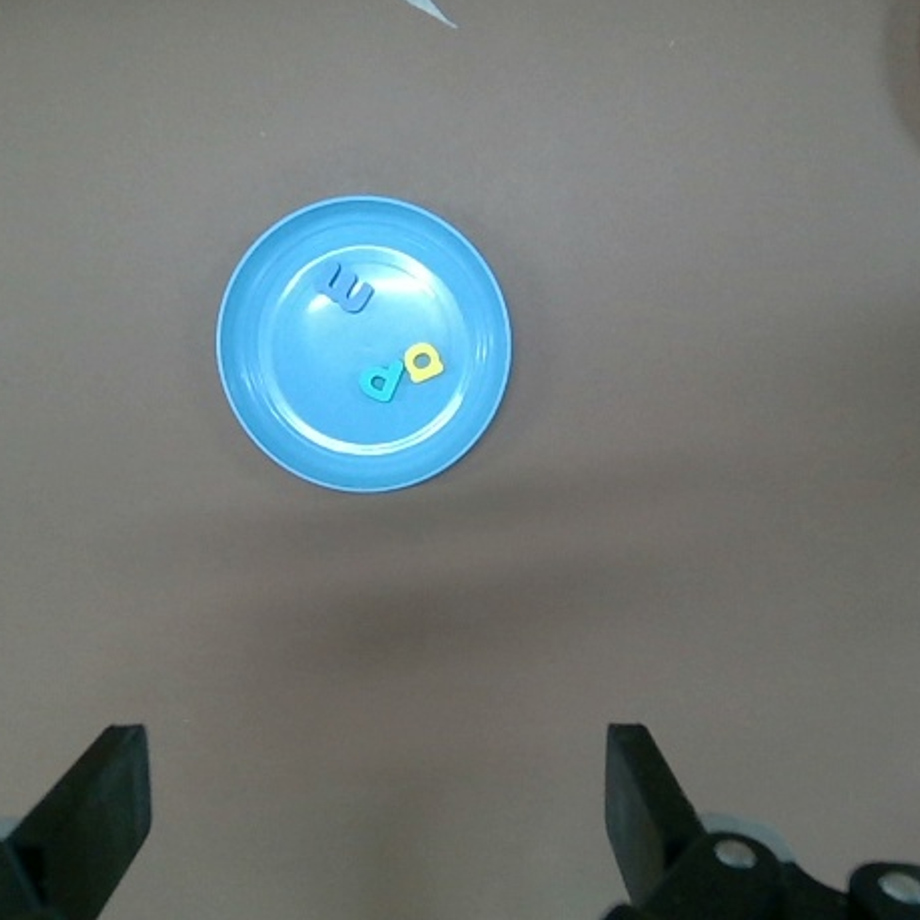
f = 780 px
Compared to 11 centimetres, is the blue plate wider? Yes or no?
Yes
distance from camera to the blue plate in centimeters? No need to be exact.
54 centimetres
